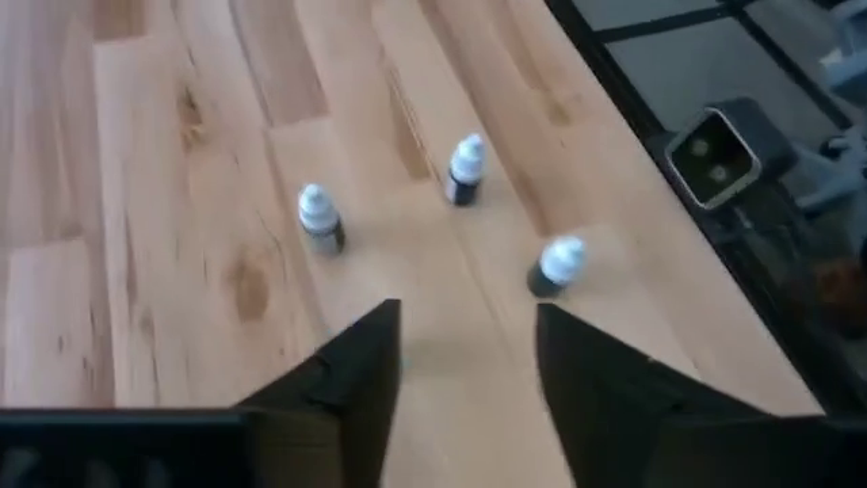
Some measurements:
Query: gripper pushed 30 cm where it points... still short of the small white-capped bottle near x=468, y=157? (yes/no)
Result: no
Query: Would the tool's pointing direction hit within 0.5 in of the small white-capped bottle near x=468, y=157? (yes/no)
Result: no
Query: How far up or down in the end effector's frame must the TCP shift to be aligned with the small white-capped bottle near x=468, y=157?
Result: up: 2.3 cm
